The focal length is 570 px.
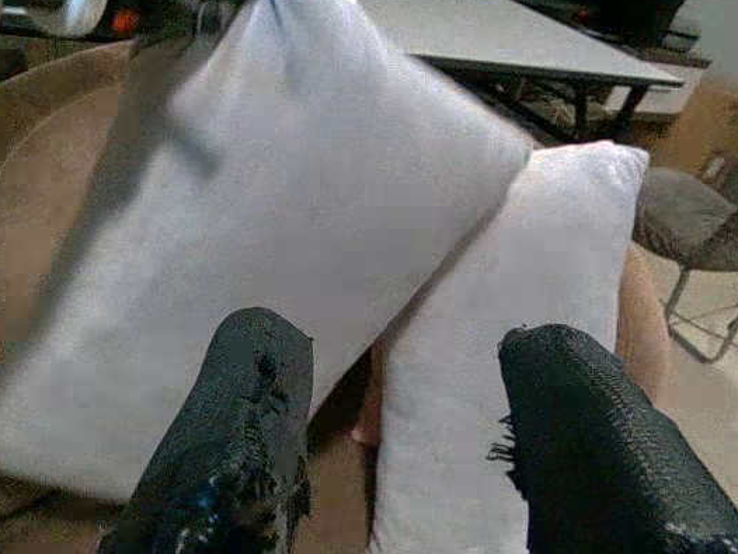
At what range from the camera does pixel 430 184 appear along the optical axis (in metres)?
0.419

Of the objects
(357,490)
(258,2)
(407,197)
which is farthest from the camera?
(357,490)

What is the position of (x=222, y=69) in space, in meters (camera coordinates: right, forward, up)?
(-0.086, 0.339, 0.122)

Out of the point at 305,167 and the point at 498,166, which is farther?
the point at 498,166

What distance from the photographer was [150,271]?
1.240ft

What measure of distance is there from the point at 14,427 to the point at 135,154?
0.693 feet

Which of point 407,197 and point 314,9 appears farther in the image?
point 407,197

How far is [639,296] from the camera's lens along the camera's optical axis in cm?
67.3

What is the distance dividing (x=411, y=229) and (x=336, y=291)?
0.073m

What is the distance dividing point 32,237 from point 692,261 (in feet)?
4.327

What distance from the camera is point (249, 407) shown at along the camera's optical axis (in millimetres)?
68

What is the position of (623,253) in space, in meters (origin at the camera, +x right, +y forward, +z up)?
(0.231, 0.523, 0.021)

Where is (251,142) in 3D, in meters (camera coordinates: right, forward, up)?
(-0.073, 0.359, 0.084)

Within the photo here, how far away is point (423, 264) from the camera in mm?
452

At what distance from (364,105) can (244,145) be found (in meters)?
0.081

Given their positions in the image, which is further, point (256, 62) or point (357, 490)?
point (357, 490)

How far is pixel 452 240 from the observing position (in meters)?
0.453

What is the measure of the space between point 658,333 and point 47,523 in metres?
0.669

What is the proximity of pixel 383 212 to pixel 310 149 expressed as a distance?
7.2 cm

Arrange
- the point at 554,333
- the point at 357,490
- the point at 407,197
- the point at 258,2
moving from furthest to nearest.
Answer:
the point at 357,490 → the point at 407,197 → the point at 258,2 → the point at 554,333

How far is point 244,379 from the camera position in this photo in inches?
2.90

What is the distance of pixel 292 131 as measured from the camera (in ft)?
1.190

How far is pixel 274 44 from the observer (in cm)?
34.1
